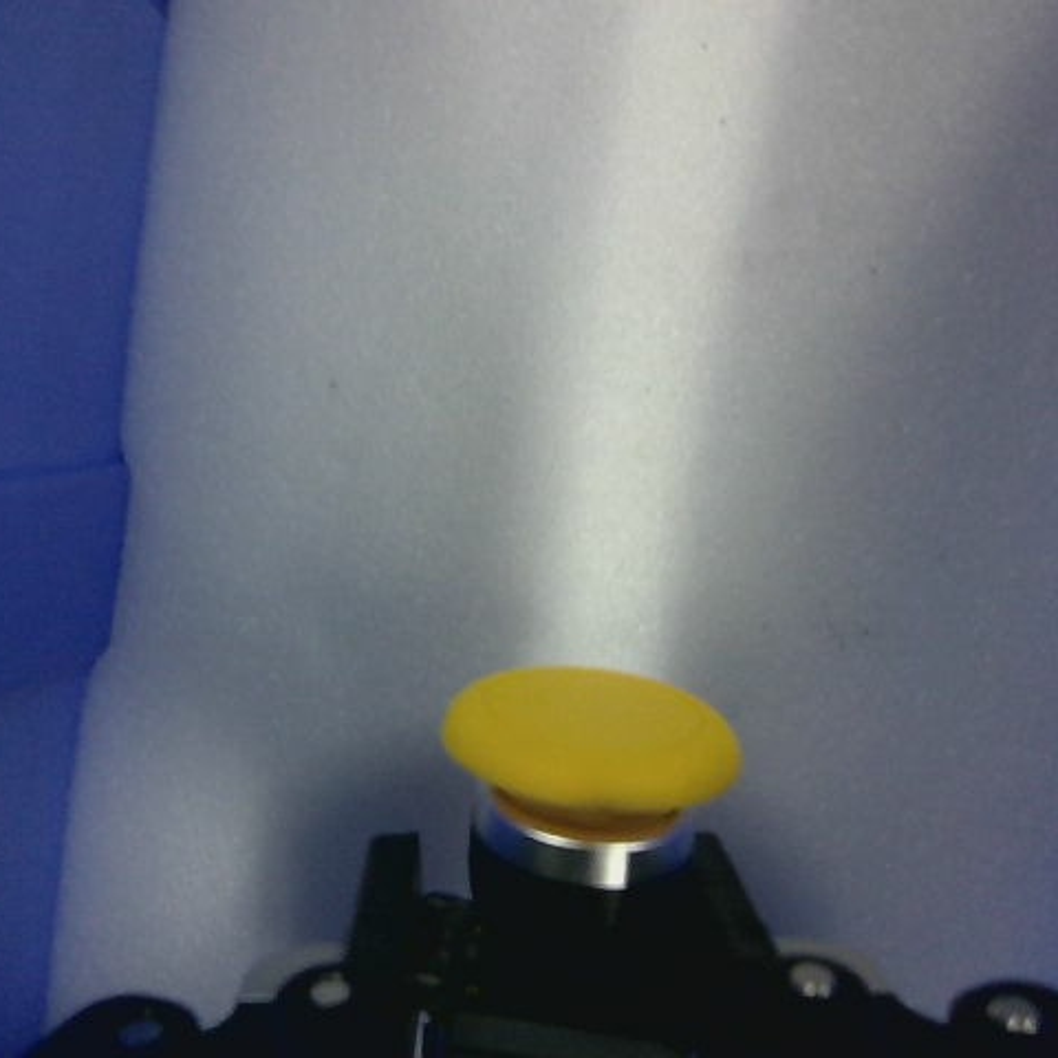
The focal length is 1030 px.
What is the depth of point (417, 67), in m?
0.165
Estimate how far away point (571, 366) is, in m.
0.168
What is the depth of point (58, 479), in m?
0.148
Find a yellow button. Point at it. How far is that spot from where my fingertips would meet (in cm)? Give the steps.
Where the fingertips would meet: pixel (542, 898), depth ≈ 16.0 cm
Yellow button: pixel (587, 748), depth ≈ 14.3 cm
Ahead = object depth − fingertip depth = 14.3 − 16.0 = -1.7 cm
Right of the fingertips ≈ 0.5 cm
Down from the fingertips ≈ -2.7 cm
Total distance = √(ahead² + right² + down²) = √((-1.7)² + 0.5² + (-2.7)²) = 3.2 cm
